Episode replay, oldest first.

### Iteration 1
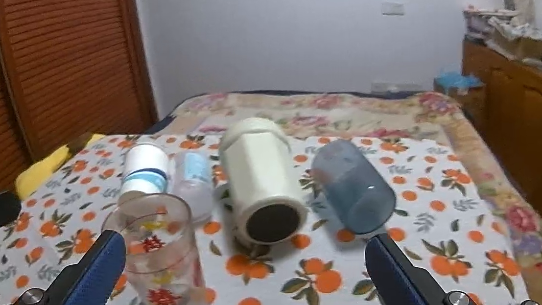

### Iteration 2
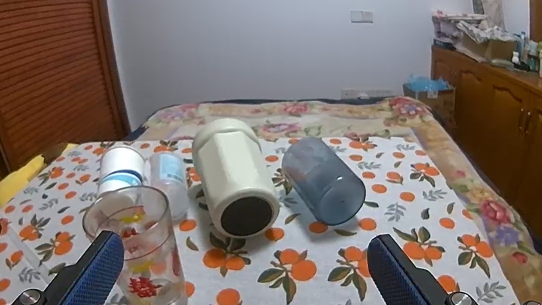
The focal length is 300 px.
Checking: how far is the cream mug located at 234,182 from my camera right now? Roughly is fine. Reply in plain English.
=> 287 mm from the camera.
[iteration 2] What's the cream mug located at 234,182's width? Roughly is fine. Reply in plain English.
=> Around 70 mm across.
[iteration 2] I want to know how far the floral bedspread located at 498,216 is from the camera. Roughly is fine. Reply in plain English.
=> 575 mm from the camera.
